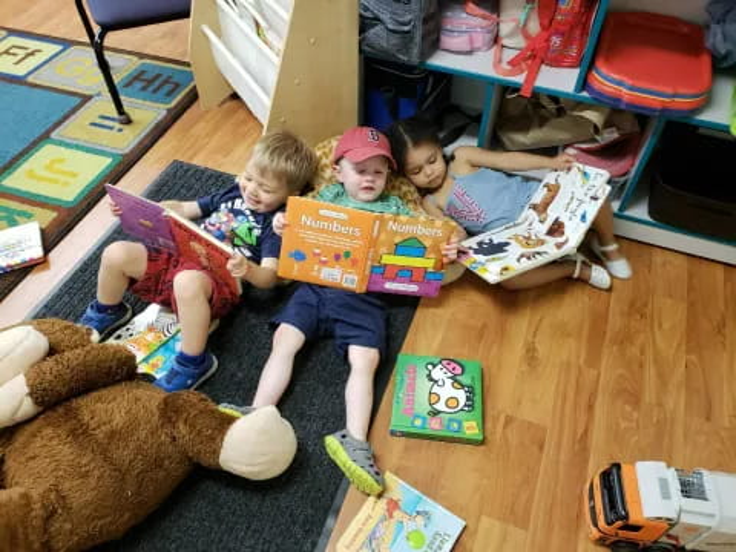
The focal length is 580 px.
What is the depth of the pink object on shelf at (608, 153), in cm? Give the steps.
Edges: (564, 152), (642, 135)
Physical size ≈ 21.6 cm
Size in the image = √((642 − 564)² + (152 − 135)²) = 80 px
Depth = focal length × physical size / size in the image = 580 × 21.6 / 80 = 156.6 cm
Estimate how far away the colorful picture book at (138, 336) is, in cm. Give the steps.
Edges: (107, 341), (175, 315)
Physical size ≈ 17.2 cm
Size in the image = √((175 − 107)² + (341 − 315)²) = 73 px
Depth = focal length × physical size / size in the image = 580 × 17.2 / 73 = 136.7 cm
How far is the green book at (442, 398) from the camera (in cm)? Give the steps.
Edges: (392, 398), (483, 398)
Physical size ≈ 20.0 cm
Size in the image = 483 − 392 = 91 px
Depth = focal length × physical size / size in the image = 580 × 20.0 / 91 = 127.5 cm
